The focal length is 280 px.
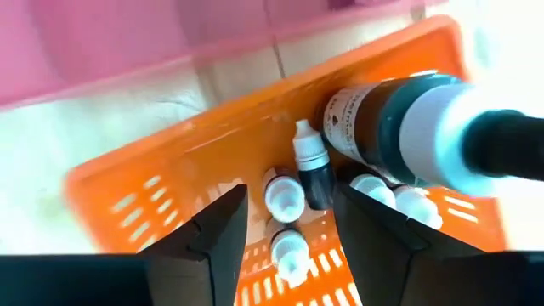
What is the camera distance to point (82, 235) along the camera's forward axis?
15.6 centimetres

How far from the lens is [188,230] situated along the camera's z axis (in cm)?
6.8

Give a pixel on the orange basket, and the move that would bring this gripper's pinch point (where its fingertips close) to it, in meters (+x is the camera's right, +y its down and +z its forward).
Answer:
(128, 204), offset (-0.071, 0.004, 0.008)

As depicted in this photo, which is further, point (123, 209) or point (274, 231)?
point (274, 231)

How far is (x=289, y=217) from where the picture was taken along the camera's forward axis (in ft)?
0.400

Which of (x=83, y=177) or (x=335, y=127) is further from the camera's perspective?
(x=335, y=127)

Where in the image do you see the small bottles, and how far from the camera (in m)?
[308, 166], 0.141 m

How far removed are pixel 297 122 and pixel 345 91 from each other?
0.034 m

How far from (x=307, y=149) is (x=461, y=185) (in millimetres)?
82

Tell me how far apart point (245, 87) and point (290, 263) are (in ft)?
0.302

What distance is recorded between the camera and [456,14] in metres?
0.155

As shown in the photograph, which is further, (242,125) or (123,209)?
(242,125)

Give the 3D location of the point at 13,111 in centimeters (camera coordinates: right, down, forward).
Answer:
(-13.3, -2.0, 14.2)

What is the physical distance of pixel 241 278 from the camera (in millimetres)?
167

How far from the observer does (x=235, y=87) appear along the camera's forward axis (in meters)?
0.151

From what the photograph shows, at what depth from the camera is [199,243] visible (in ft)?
0.205

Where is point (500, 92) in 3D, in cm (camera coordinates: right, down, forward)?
(13.9, -3.6, 16.6)

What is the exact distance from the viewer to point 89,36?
0.139 metres

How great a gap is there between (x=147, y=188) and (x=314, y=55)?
0.111 meters
